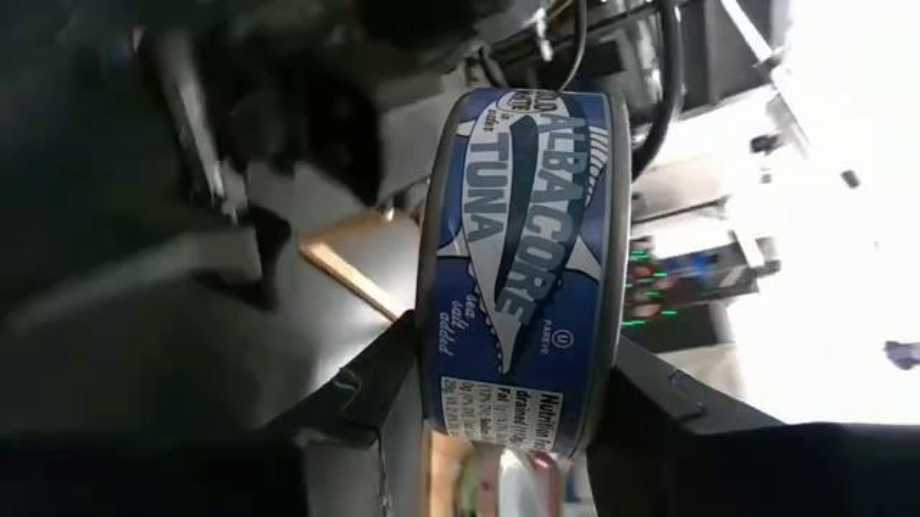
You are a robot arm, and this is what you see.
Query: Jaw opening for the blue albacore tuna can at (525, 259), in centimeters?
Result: Approximately 3.5 cm.
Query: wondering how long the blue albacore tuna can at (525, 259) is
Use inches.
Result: Estimated 2.8 in.
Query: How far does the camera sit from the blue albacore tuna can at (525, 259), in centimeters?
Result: That's 7.9 cm.
